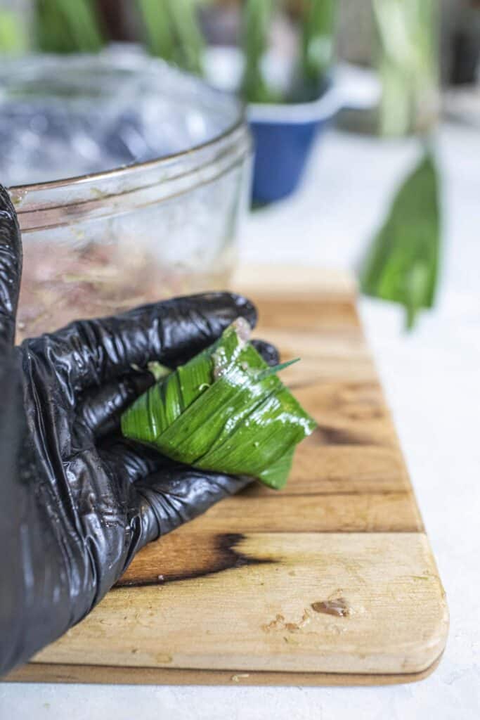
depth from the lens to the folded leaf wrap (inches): 17
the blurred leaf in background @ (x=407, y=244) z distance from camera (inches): 28
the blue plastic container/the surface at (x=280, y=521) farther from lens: blue plastic container
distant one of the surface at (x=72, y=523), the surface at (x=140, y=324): surface at (x=140, y=324)
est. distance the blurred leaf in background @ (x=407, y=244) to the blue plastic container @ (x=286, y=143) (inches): 4
